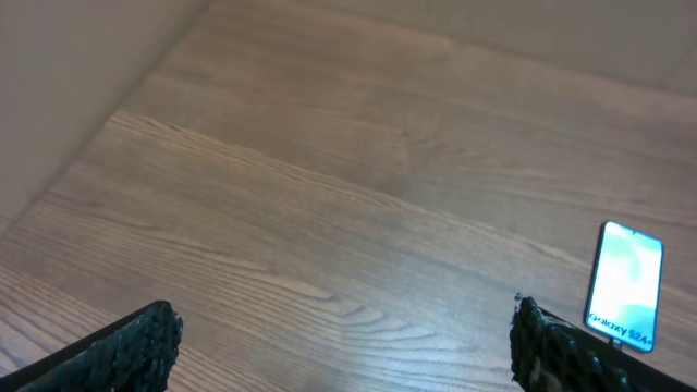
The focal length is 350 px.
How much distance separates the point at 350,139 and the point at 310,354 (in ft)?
1.05

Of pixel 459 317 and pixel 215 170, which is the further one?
pixel 215 170

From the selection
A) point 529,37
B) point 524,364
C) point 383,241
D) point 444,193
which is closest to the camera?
point 524,364

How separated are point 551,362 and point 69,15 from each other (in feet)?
2.20

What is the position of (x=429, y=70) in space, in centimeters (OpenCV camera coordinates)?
(14.6, -23.1, 64.3)

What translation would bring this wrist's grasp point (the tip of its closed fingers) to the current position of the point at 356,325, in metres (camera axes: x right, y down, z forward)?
(0.010, 0.125, 0.342)

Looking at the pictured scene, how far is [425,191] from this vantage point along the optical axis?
525 mm

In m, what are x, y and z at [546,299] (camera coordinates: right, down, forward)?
(0.252, 0.132, 0.450)

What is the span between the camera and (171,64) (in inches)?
25.64

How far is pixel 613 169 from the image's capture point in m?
0.54

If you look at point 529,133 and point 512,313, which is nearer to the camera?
point 512,313

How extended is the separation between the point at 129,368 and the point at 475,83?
0.66 m

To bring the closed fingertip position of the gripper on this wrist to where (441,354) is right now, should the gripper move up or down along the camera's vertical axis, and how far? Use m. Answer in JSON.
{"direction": "down", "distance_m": 0.155}

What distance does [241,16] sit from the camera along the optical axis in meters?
0.72

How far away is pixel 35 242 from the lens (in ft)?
1.60

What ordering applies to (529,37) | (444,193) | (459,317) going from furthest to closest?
(529,37), (444,193), (459,317)

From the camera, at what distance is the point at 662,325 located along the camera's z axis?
0.44m

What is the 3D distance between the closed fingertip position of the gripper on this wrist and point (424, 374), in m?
0.37

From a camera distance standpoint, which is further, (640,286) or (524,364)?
(640,286)

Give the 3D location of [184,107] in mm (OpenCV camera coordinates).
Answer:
(-282, -154, 603)

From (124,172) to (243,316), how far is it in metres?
0.30

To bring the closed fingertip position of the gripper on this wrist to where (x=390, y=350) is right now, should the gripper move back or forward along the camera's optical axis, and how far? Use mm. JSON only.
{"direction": "forward", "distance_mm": 328}

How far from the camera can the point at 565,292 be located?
17.90 inches

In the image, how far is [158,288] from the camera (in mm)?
458

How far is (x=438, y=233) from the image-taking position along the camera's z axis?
49.4cm

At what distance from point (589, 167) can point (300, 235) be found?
456 mm

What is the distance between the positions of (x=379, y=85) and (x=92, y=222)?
0.50 metres
